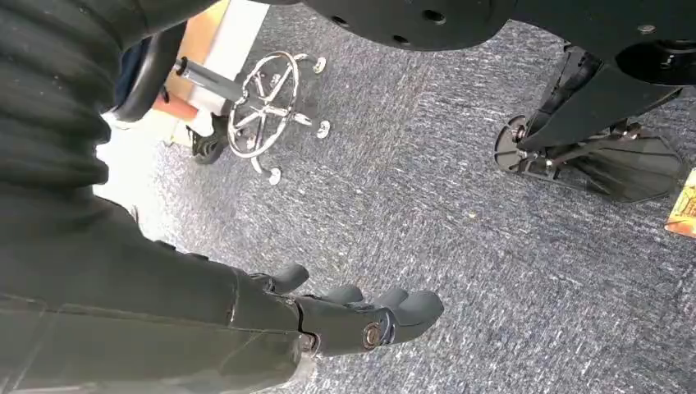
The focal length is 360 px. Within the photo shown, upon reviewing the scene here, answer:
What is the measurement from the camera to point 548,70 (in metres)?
0.63

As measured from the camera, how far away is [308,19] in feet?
3.78

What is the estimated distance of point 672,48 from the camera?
0.20 metres
